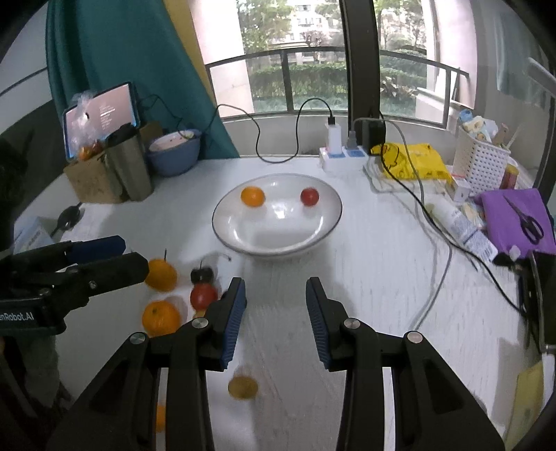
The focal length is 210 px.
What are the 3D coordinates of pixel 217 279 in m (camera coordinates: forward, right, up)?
(0.242, -0.068, -0.062)

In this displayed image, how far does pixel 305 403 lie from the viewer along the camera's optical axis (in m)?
0.131

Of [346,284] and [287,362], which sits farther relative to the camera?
[346,284]

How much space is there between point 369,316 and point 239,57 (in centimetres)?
211.3

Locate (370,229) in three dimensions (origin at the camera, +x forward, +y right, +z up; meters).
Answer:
(0.267, 0.129, -0.004)

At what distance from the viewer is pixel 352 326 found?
0.075 m

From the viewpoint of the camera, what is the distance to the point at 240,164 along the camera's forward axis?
47.7 cm

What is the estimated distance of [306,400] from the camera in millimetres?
132

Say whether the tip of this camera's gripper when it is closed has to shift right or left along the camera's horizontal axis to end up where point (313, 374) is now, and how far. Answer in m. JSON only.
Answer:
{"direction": "right", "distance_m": 0.032}

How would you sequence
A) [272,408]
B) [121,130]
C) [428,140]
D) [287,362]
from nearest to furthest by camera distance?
[272,408], [287,362], [121,130], [428,140]

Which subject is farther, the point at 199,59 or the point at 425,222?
the point at 199,59

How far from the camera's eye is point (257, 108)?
71.37 inches

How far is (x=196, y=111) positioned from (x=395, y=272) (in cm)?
49.9

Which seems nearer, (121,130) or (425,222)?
(425,222)

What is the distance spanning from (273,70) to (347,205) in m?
1.824

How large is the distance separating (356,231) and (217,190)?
26.5 cm

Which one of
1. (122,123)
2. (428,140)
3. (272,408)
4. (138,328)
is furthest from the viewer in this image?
(428,140)

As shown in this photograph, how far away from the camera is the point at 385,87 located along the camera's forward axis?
147.4 cm

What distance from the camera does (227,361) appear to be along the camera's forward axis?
7.0 centimetres

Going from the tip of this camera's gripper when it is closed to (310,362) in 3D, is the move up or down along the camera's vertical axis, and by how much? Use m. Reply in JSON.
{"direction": "down", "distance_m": 0.083}

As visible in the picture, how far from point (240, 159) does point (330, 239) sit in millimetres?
334

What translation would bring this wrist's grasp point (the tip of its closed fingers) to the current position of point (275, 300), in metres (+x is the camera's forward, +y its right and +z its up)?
(0.084, 0.000, -0.040)

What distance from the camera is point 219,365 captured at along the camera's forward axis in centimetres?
6.4

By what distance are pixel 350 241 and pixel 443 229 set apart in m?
0.142

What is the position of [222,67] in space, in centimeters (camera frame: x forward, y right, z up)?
(155.4, -48.8, 149.0)

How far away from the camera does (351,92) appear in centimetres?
41.7

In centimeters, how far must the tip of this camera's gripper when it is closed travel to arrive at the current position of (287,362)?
9.1
